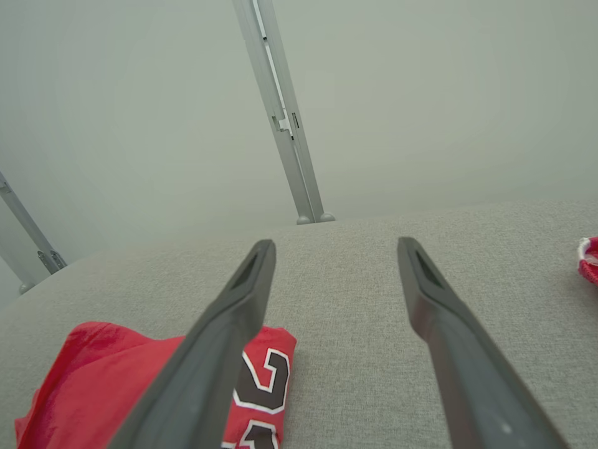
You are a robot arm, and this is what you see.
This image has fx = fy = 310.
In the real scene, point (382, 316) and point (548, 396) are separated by 12.9 centimeters, point to point.
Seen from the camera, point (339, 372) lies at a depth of 23.8 centimeters.
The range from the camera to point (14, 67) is 85.7 centimeters.
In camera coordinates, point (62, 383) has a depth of 24.3 centimeters.
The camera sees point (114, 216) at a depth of 103.2 centimeters.
